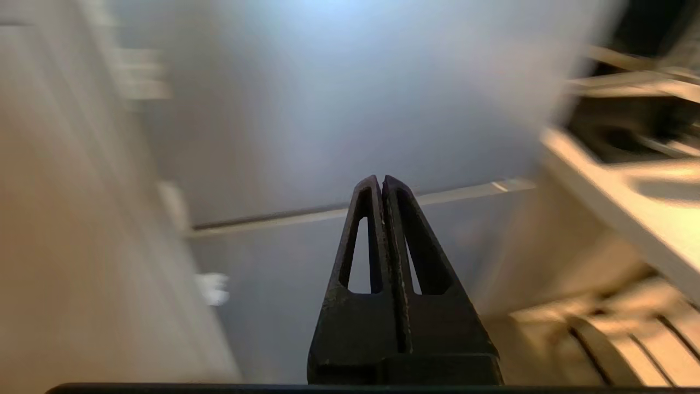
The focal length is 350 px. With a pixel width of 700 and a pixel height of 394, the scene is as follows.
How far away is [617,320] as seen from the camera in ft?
3.36

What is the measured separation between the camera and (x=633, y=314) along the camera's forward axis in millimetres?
1000

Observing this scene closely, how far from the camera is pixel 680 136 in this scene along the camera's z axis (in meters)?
0.65

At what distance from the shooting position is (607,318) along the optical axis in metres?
1.03
